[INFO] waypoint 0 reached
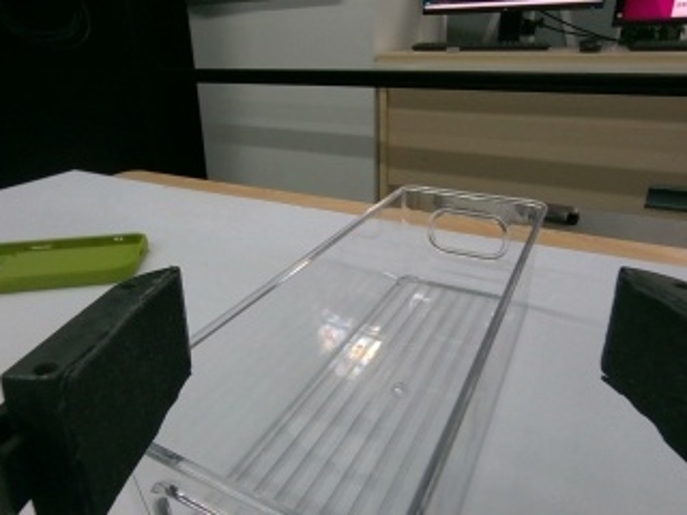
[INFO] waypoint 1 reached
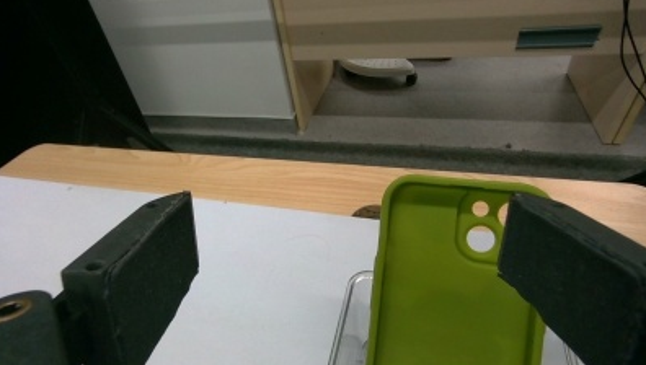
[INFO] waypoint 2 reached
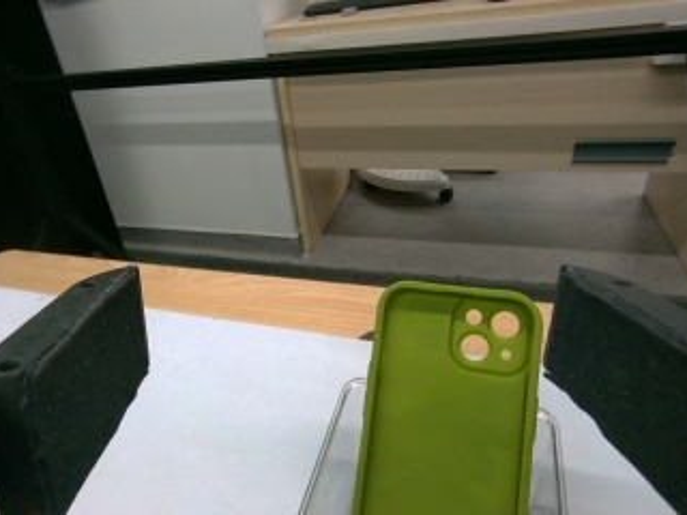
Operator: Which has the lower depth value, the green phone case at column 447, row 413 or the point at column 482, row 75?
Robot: The green phone case at column 447, row 413
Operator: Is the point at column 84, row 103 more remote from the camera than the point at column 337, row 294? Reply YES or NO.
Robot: YES
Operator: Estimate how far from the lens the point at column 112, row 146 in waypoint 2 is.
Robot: About 1.594 meters
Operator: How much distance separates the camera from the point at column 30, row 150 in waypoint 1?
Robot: About 0.528 meters
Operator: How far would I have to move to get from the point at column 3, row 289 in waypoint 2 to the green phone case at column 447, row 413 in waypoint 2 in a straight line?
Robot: About 0.498 meters
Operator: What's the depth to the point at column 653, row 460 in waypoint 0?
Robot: About 0.197 meters
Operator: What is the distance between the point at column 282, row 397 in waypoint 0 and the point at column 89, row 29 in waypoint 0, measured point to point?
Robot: About 1.581 meters
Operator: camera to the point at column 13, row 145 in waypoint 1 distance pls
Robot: About 1.209 meters
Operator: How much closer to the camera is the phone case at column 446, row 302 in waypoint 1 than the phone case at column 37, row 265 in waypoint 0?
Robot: 0.216 meters
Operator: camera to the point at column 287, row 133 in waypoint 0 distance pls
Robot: About 1.688 meters
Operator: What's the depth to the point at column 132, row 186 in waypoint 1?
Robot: About 0.426 meters
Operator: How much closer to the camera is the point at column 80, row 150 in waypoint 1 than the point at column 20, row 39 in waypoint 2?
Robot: 0.691 meters
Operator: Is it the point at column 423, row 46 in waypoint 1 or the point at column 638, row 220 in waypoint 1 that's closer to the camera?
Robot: The point at column 638, row 220 in waypoint 1
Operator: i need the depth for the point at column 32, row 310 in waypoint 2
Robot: About 0.443 meters
